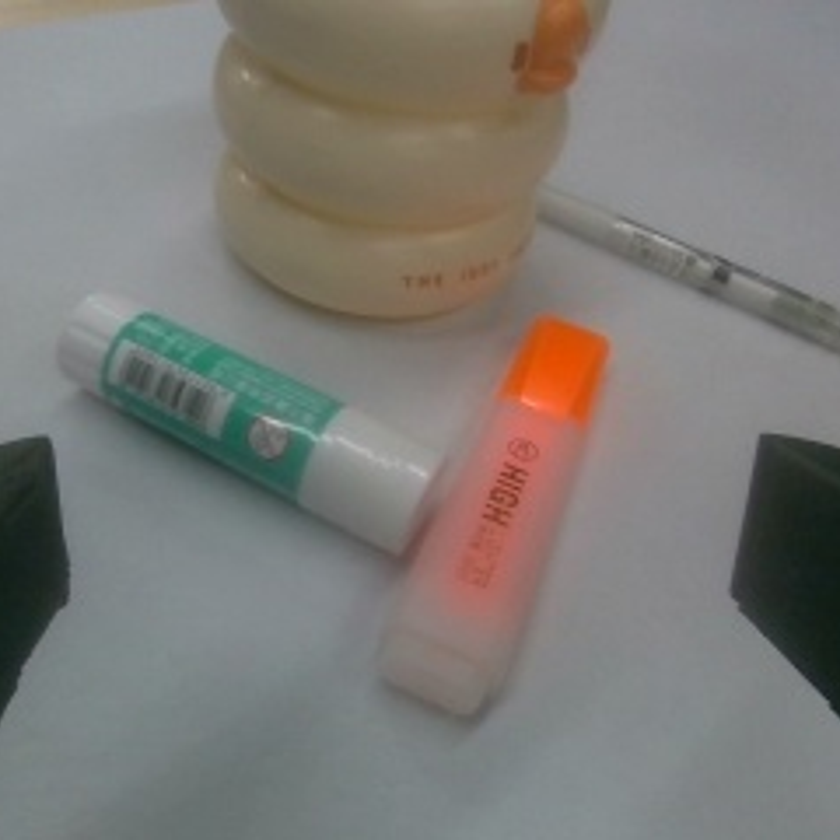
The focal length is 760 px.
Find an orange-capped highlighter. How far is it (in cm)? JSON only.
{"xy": [456, 624], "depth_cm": 15.3}
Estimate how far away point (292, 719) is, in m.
0.150
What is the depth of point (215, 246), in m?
0.250
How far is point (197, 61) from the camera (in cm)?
34.3
